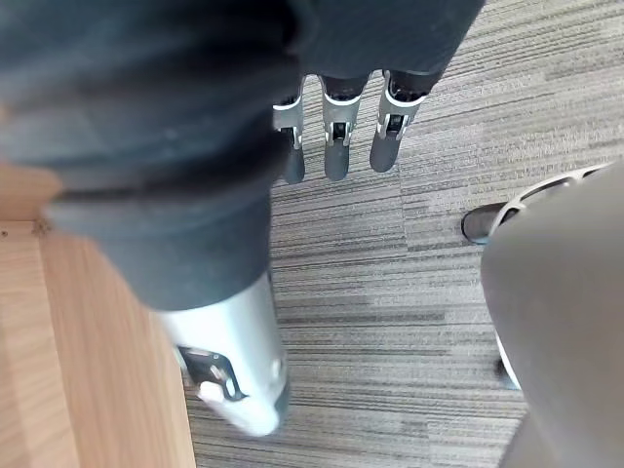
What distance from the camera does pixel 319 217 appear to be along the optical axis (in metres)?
0.613

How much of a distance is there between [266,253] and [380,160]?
153mm

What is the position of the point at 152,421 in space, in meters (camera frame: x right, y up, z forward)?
(-0.371, -0.438, 0.731)

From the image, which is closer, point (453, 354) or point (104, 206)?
point (104, 206)

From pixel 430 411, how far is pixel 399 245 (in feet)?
1.084

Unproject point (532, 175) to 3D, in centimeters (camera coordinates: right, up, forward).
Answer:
(38.0, 11.5, 48.9)

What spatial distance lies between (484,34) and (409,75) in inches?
22.31

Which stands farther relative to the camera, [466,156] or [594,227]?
[466,156]

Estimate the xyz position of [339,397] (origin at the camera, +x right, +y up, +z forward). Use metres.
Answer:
(0.078, -0.326, 0.631)

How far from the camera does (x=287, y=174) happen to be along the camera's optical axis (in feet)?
0.479

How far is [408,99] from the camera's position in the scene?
111 millimetres

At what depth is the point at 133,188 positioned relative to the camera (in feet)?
0.133

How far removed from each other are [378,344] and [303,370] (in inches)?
7.03

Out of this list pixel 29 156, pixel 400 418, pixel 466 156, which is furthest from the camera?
pixel 400 418

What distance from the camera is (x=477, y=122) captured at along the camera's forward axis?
50.7 cm

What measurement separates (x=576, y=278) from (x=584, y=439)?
0.068 metres

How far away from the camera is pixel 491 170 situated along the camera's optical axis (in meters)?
0.506

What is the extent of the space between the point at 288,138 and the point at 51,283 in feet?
3.306

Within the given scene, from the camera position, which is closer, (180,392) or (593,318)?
(593,318)

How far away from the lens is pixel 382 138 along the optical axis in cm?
14.6

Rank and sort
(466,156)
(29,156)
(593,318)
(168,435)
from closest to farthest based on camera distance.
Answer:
(29,156) < (593,318) < (466,156) < (168,435)

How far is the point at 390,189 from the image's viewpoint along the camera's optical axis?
56.2 cm

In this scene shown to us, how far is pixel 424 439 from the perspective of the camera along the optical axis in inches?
22.87
